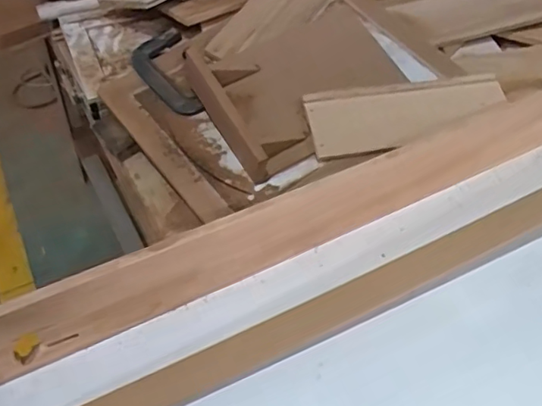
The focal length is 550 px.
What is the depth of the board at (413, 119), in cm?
87.1
